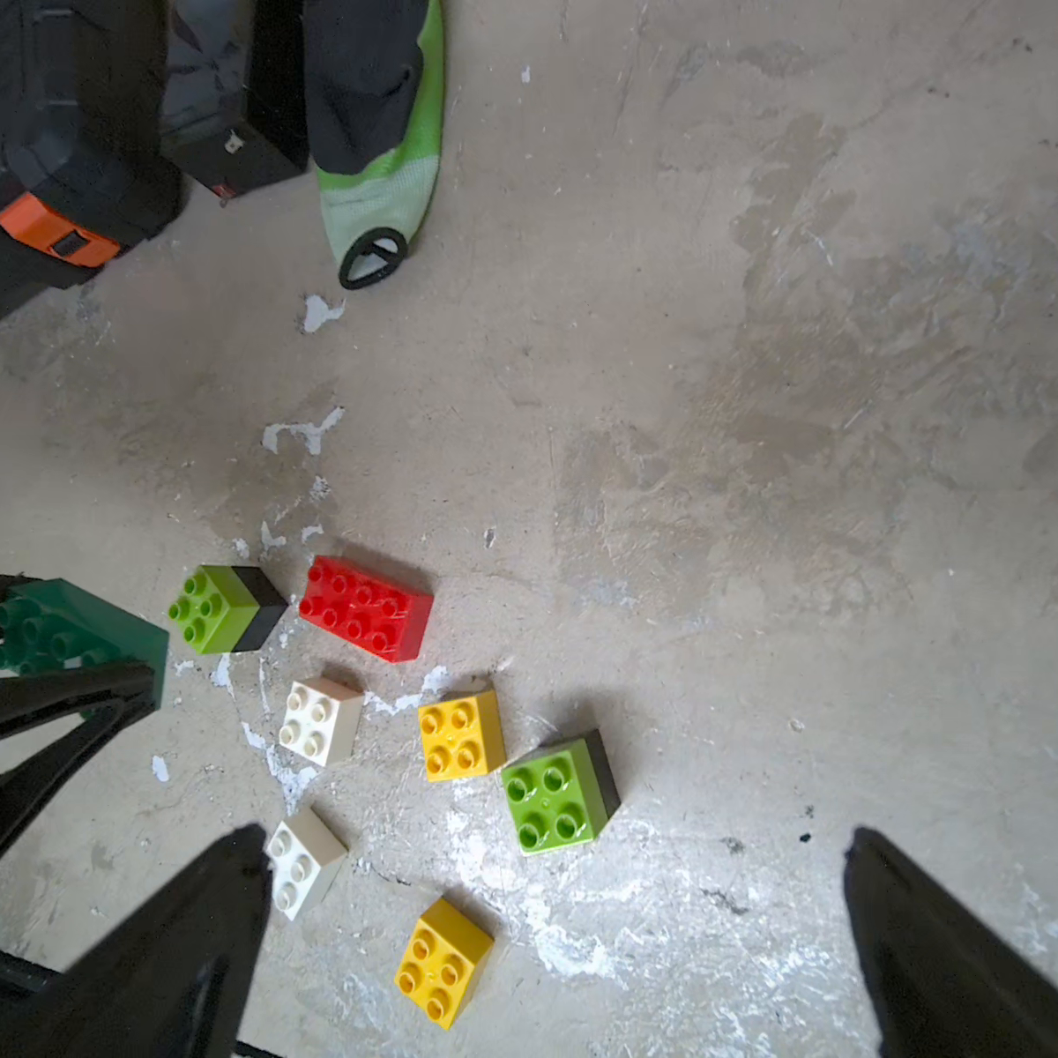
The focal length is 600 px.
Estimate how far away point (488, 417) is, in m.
0.299
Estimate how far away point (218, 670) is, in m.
0.353
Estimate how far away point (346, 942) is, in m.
0.304
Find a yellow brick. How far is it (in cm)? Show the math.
Position in the image: (457, 725)
Endpoints: (423, 742), (501, 730)
Size in the image = sqrt((501 - 423)^2 + (742 - 730)^2) = 79 px
True size: about 3.6 cm
Depth = focal length * true size / size in the image = 600 * 3.6 / 79 = 27.3 cm
